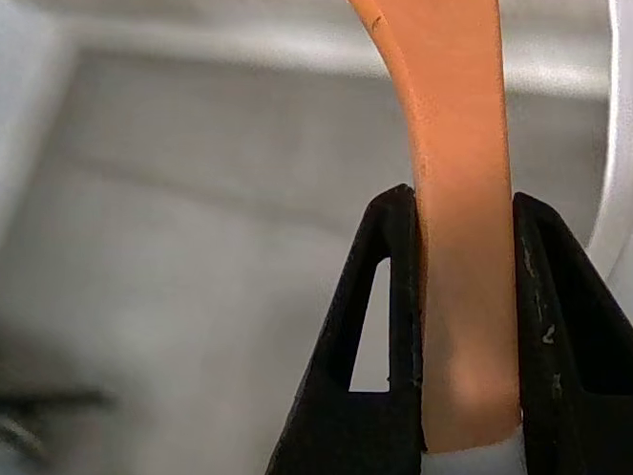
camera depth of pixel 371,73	101.6cm.
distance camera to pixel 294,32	97.8cm.
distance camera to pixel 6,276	138.8cm.
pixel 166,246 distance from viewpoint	118.4cm.
